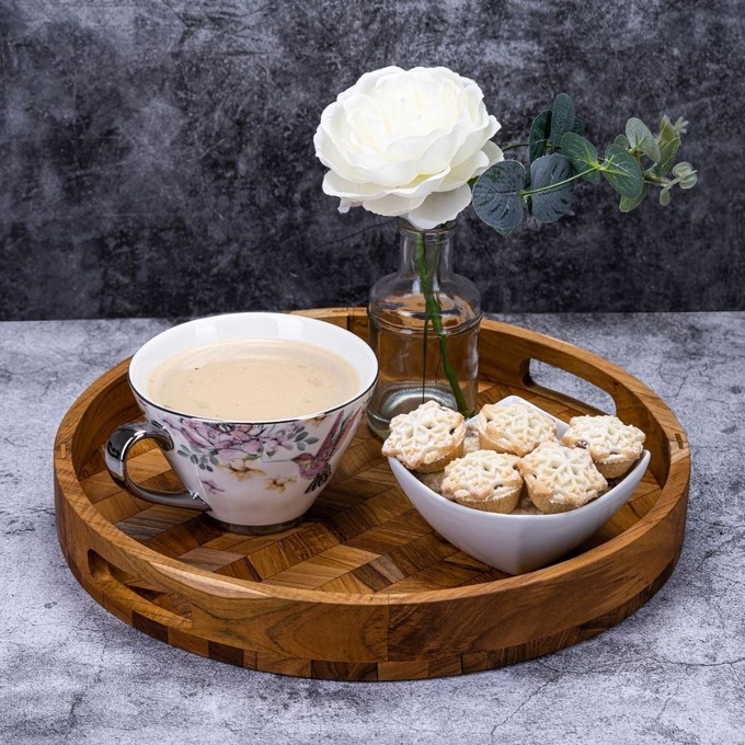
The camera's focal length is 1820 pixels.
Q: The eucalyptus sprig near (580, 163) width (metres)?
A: 0.063 m
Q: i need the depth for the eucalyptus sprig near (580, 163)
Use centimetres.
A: 99.7 cm
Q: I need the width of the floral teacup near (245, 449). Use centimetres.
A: 11.9 cm
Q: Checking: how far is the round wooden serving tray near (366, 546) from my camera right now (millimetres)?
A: 997 mm
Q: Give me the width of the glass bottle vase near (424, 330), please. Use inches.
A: 2.5 in
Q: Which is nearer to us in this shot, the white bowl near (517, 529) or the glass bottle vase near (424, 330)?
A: the white bowl
